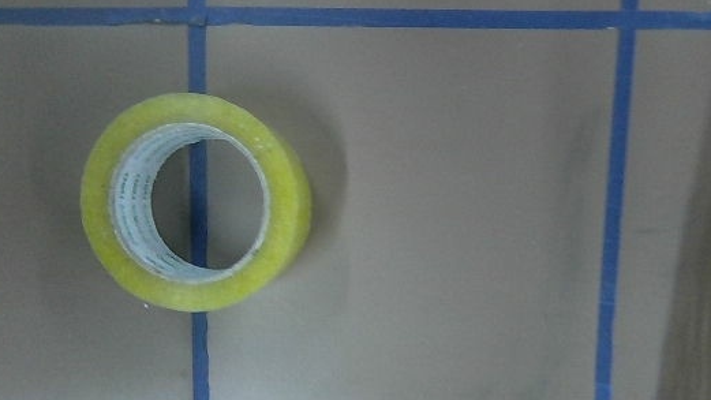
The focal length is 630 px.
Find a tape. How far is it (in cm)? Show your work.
Pixel: (139, 141)
Edges: (112, 122), (270, 280)
Apparent size = √((270 - 112)² + (280 - 122)²) = 223 px
True size ≈ 11.1 cm
Distance = focal length · true size / apparent size = 630 · 11.1 / 223 = 31.4 cm
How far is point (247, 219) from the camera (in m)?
0.371
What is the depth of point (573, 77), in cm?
35.8
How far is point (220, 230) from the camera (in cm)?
37.2
